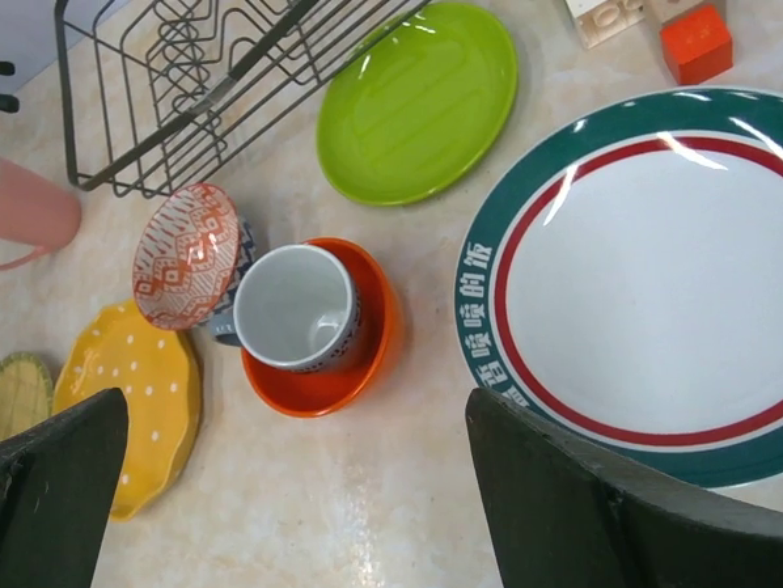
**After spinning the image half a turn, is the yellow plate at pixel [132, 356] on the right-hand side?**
yes

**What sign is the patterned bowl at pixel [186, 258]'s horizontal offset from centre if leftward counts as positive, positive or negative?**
positive

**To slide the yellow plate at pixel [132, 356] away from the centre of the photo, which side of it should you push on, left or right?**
right

